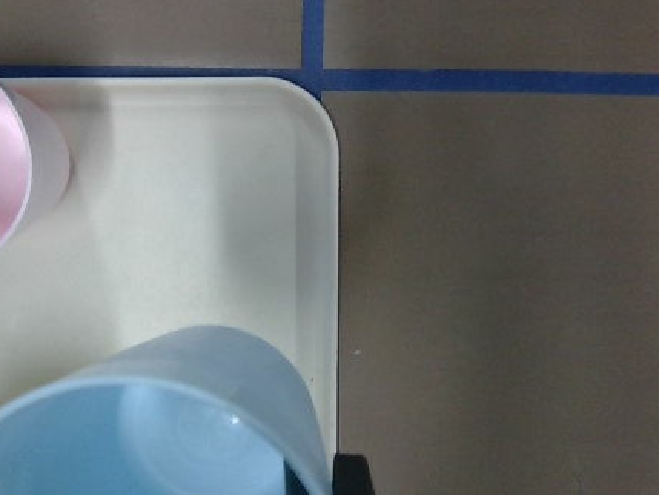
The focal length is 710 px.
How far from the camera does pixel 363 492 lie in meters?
0.14

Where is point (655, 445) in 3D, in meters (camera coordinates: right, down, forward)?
(0.160, 0.098, 0.364)

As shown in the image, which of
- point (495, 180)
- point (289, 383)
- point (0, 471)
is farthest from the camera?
point (495, 180)

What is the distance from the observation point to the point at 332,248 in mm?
337

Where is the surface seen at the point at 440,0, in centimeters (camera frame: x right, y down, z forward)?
(5.0, -11.3, 32.8)

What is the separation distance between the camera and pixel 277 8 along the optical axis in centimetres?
32.3

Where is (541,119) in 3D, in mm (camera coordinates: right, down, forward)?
(98, -60, 339)

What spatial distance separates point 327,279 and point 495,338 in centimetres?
8.7

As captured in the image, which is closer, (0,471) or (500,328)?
(0,471)

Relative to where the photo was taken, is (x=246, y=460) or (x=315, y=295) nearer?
(x=246, y=460)

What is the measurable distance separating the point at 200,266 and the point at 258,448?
139mm

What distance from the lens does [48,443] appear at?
16.4 centimetres

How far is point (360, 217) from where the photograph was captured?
33.9 cm

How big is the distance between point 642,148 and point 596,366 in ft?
0.35

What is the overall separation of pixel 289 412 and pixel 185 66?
21.1 cm

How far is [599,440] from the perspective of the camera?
36.2 centimetres

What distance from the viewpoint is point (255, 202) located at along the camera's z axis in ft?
1.09

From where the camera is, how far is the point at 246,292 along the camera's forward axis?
0.34 m

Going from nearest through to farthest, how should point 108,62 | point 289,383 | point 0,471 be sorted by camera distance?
point 0,471 → point 289,383 → point 108,62

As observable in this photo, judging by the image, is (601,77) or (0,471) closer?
(0,471)

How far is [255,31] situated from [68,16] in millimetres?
86

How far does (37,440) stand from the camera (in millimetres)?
160

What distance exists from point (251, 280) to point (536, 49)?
170 millimetres
